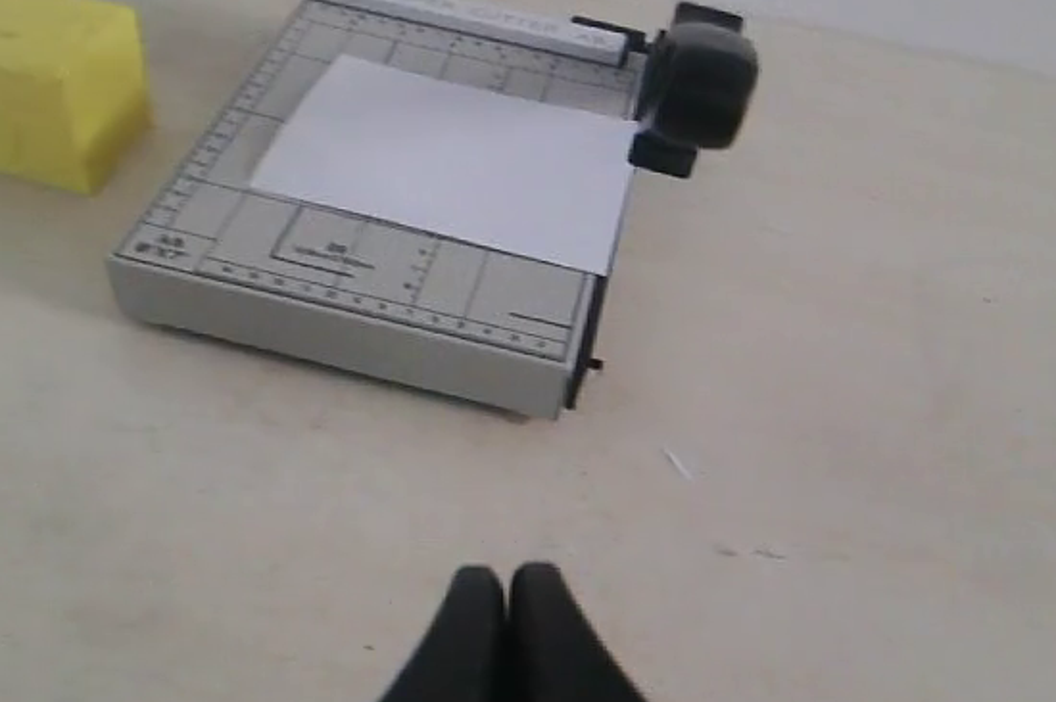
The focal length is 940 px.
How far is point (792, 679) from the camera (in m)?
0.312
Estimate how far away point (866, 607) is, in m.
0.333
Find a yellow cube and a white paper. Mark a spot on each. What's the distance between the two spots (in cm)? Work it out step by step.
Yellow cube: pixel (45, 85), depth ≈ 38.9 cm
White paper: pixel (450, 162), depth ≈ 40.9 cm
Gap in the image plane ≈ 16.6 cm
Depth gap = 40.9 − 38.9 = 2.0 cm
Distance = √(gap in the image plane² + depth gap²) = √(16.6² + 2.0²) = 16.7 cm
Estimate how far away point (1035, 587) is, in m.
0.347
